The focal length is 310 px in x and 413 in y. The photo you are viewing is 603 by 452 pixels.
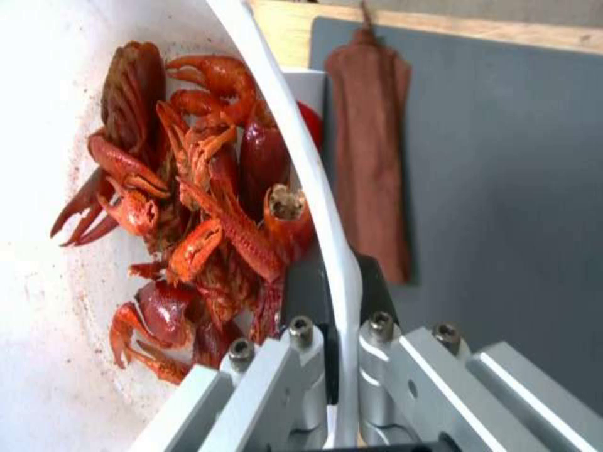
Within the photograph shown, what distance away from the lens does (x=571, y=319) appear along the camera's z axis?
0.741ft

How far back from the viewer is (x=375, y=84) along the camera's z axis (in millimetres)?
309

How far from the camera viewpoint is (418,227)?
1.071 ft

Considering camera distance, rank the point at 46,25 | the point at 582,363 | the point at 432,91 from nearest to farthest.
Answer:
1. the point at 46,25
2. the point at 582,363
3. the point at 432,91

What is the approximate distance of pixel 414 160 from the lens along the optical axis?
31.9 cm

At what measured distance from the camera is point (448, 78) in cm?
27.8

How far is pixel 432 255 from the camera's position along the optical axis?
1.040ft

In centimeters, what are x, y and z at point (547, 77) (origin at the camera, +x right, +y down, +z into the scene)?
(17.7, -8.1, 21.9)

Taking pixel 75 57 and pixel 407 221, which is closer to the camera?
pixel 75 57

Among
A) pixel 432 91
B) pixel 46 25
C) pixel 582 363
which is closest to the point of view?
pixel 46 25

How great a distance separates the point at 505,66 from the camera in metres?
0.24

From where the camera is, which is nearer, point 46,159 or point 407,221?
point 46,159

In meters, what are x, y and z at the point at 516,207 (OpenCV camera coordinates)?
(0.173, -0.012, 0.246)

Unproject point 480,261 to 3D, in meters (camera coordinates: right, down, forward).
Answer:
(0.162, 0.023, 0.276)

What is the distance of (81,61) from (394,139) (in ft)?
0.86

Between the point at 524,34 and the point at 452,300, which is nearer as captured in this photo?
the point at 524,34

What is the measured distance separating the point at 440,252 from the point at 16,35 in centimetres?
33.4

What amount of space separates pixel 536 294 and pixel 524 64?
0.440 ft

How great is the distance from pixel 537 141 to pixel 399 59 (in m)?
0.14

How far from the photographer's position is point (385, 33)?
325mm

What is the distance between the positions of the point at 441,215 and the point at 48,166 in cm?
31.2

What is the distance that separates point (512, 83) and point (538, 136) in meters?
0.04

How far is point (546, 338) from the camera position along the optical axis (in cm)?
24.1
